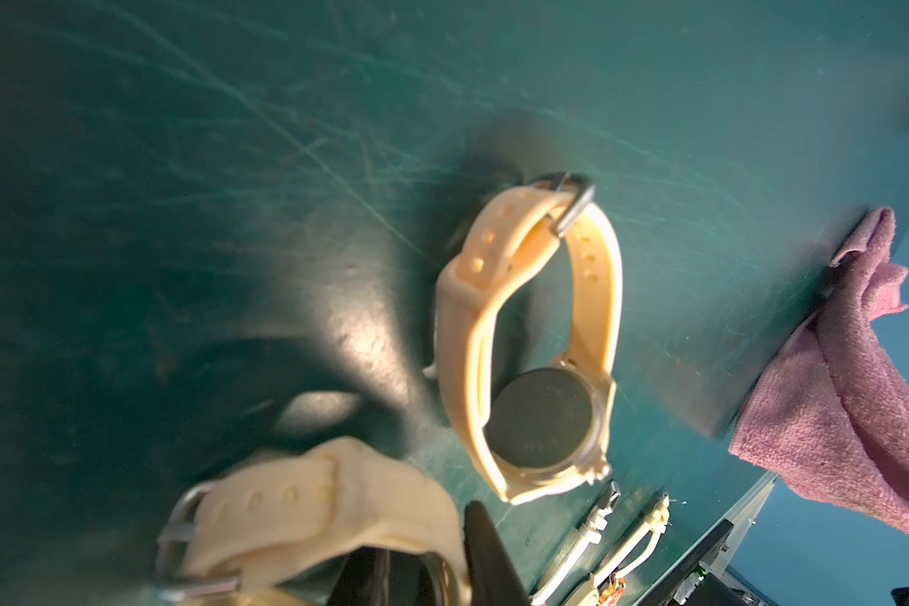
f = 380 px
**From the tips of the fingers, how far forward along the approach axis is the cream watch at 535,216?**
0.4 inches

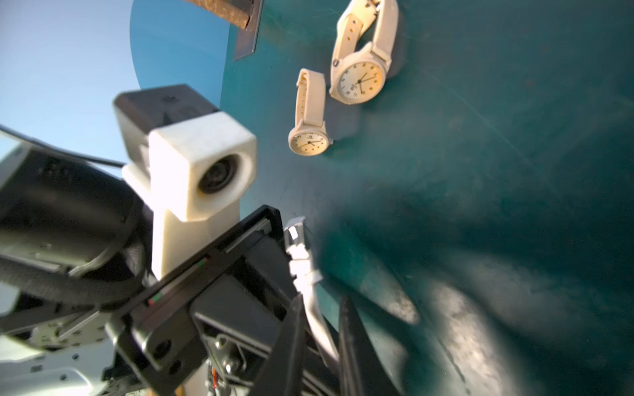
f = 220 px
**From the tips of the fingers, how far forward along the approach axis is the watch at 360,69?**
3.7 inches

